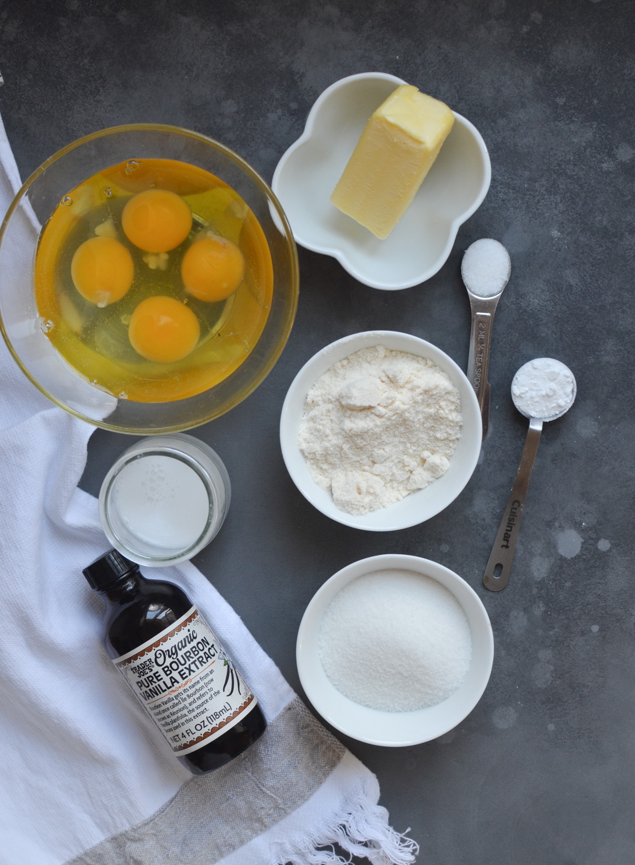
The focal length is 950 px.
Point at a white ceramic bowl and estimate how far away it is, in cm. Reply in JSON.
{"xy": [424, 212], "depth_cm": 48.0}
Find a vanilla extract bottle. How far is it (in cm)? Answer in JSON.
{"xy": [175, 665], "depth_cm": 44.6}
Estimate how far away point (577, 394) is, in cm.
49.2
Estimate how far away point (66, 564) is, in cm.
48.2
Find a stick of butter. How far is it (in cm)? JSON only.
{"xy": [391, 158], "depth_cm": 44.8}
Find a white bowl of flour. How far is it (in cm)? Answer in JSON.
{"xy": [380, 431], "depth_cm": 46.1}
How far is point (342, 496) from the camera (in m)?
0.466
